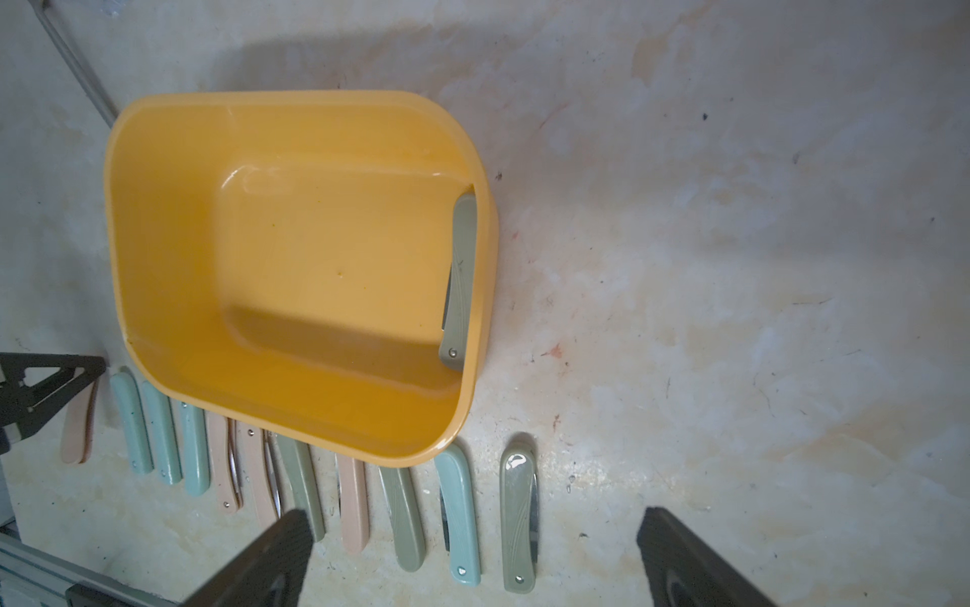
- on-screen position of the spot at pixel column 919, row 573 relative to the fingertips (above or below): below
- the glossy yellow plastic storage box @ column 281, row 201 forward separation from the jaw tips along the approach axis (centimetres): 18.7
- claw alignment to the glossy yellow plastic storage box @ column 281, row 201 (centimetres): 14.3 to the left and 4.8 up
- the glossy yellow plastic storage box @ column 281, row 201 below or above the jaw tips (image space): above
